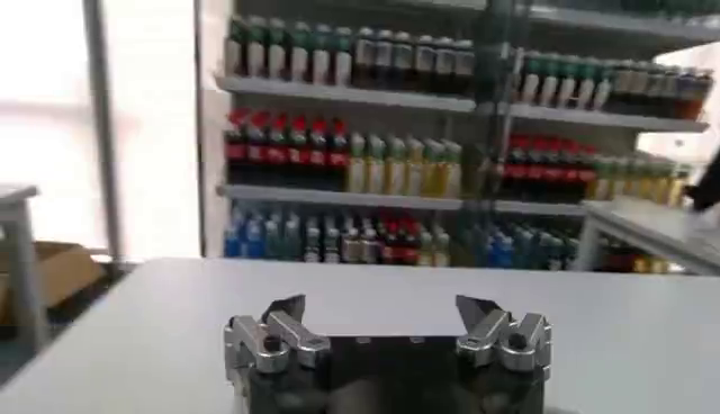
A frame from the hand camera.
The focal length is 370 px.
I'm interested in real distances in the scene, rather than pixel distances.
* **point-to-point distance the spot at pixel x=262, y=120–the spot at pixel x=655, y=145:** 176cm.
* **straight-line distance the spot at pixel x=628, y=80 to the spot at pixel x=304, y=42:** 121cm.
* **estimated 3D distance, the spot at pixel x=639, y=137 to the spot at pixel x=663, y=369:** 180cm.
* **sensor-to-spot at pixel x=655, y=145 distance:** 171cm.
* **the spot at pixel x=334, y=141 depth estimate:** 130cm.
